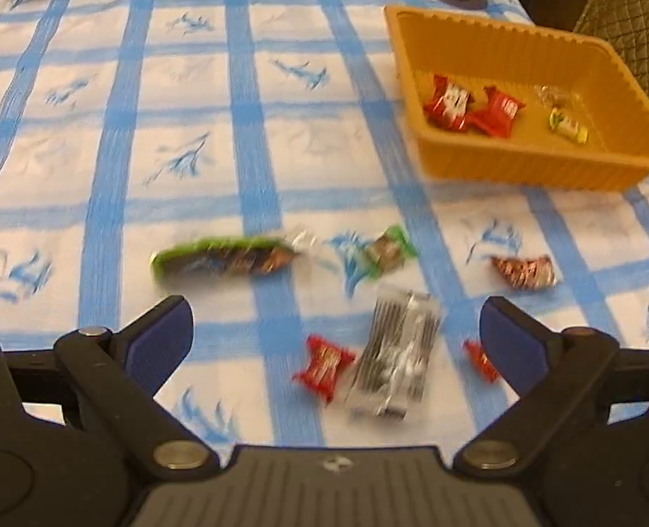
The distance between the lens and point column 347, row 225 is forty centimetres.
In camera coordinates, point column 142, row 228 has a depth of thirty-seven centimetres.
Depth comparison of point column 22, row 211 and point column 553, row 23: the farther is point column 553, row 23.
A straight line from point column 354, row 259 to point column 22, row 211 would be twenty-six centimetres long.
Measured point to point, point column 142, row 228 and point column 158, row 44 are twenty-five centimetres apart.
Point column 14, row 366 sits nine centimetres from the camera.
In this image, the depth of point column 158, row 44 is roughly fifty-one centimetres.
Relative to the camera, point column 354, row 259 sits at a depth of thirty-eight centimetres.
